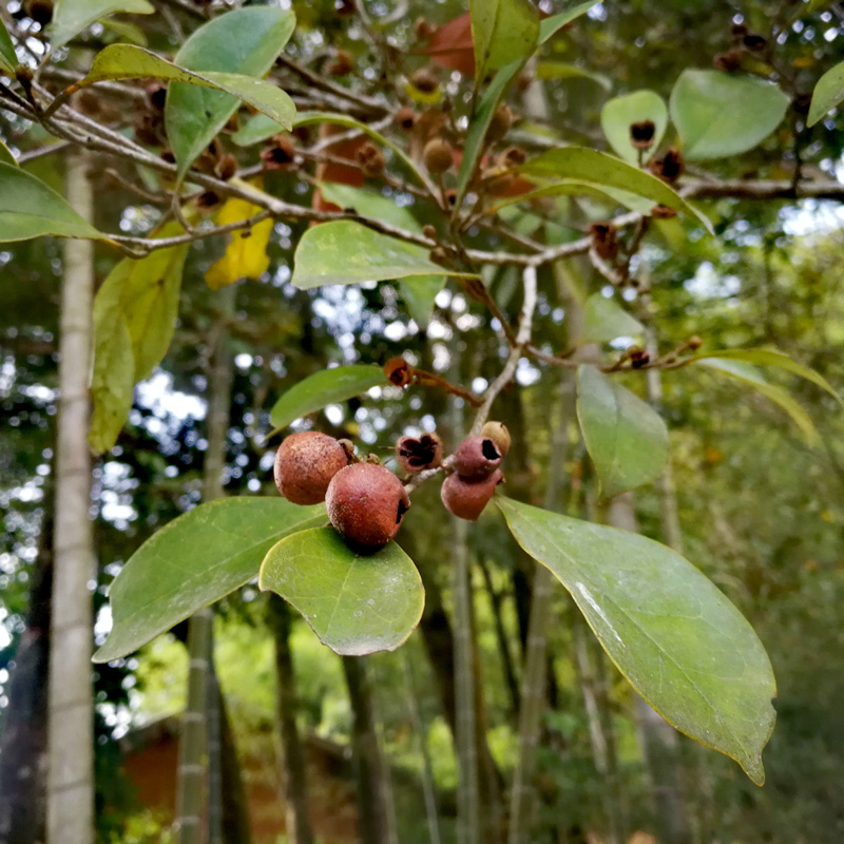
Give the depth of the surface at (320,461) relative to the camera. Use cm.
22.2 cm.
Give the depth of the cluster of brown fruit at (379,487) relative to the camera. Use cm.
20.6 cm.
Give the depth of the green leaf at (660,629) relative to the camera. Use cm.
21.5 cm.
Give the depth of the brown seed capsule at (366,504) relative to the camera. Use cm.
20.5 cm.
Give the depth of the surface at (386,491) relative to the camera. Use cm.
20.6 cm.
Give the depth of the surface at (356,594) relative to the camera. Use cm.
19.7 cm.
